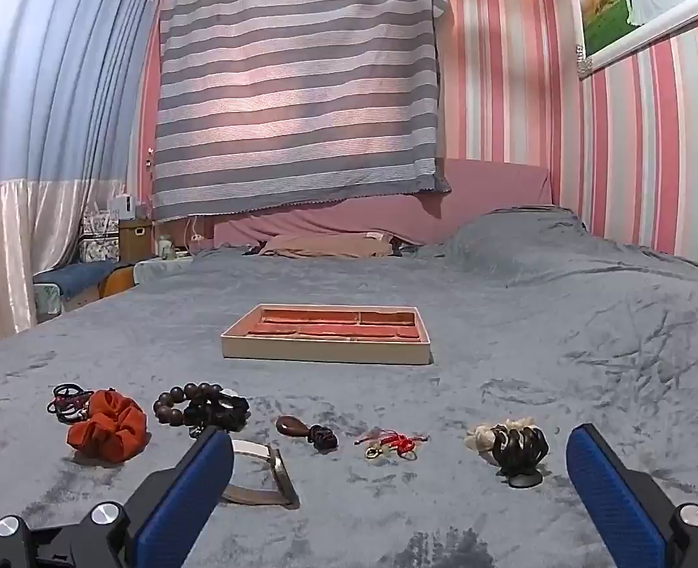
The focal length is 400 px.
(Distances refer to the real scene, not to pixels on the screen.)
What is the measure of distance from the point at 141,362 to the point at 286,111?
1928 millimetres

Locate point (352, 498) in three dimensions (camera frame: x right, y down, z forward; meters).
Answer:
(-0.001, 0.173, 0.297)

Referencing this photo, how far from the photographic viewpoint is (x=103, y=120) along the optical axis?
208.2cm

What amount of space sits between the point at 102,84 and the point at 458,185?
7.501ft

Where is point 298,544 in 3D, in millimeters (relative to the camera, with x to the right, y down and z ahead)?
(-41, 180, 241)

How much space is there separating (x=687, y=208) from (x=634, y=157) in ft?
1.361

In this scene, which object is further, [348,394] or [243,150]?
[243,150]

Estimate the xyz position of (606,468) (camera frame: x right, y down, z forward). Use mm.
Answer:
(60, 43, 75)

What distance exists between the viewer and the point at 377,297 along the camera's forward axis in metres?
1.065

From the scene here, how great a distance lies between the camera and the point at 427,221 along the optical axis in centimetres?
221.6

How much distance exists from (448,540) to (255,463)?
193 millimetres

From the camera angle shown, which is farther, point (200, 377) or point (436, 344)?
point (436, 344)

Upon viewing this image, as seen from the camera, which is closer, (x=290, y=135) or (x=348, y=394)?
(x=348, y=394)

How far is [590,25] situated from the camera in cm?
148.8

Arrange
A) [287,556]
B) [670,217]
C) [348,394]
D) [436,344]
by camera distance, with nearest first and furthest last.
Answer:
[287,556] → [348,394] → [436,344] → [670,217]

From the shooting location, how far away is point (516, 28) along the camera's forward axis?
2092 millimetres

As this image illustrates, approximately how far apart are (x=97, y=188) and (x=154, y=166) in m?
0.422

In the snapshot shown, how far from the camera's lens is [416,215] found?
87.45 inches

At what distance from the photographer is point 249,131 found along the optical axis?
2.195 m

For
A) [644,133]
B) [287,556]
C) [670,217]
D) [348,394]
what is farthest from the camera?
[644,133]

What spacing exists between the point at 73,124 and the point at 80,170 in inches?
11.14

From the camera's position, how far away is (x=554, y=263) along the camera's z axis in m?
0.960

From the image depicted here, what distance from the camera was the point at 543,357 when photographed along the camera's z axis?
1.876 feet
